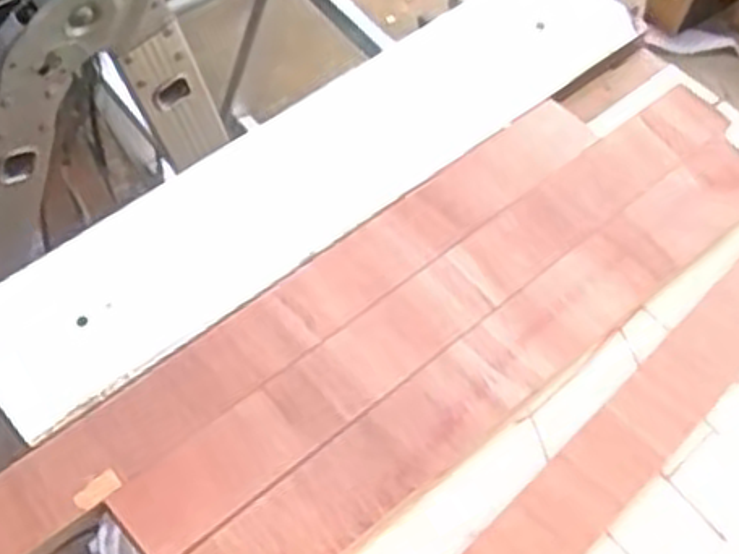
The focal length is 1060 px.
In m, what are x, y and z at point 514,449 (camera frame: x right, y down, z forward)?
(0.090, 0.108, 0.681)

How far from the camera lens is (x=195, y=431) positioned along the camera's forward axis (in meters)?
0.64

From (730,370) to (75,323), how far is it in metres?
0.43

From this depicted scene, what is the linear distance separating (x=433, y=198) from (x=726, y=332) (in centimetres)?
21.4

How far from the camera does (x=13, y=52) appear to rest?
0.79 metres

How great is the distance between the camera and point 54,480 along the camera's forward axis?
61.2 cm

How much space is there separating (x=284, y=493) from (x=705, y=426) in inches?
10.88

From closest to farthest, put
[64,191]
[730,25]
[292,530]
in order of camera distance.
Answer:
1. [292,530]
2. [64,191]
3. [730,25]

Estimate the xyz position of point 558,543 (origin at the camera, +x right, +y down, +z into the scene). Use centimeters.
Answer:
(10.9, 15.5, 63.8)

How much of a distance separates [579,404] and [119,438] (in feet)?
0.98

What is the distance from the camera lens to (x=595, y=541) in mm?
647

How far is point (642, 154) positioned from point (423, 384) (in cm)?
26.1

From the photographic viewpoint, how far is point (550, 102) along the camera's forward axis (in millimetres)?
828

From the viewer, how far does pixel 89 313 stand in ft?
2.22

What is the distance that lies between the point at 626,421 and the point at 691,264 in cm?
14.2

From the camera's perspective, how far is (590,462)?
66.0 cm

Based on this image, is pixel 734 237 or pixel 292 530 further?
pixel 734 237

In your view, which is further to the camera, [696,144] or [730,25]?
[730,25]

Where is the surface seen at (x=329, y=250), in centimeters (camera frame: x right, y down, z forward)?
(-2.7, -1.8, 72.3)

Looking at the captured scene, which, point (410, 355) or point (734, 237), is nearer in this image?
point (410, 355)

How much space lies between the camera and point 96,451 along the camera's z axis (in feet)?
2.05

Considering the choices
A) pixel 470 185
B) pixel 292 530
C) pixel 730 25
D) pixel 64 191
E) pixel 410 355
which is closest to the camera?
pixel 292 530

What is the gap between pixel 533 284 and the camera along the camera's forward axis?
726mm
